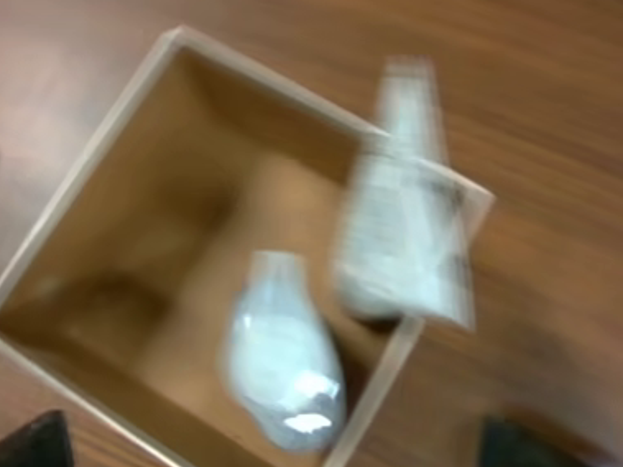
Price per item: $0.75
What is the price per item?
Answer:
The price per item is $0.75.
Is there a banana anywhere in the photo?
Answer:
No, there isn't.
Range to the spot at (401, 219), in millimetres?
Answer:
179 millimetres
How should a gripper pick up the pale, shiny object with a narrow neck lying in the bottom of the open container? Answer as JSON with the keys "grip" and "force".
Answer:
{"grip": "close the fingers around its narrow neck or across its sides", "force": "gentle"}
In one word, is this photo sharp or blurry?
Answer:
Blurry
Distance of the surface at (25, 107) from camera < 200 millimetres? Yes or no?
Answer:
no
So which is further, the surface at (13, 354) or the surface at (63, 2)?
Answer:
the surface at (63, 2)
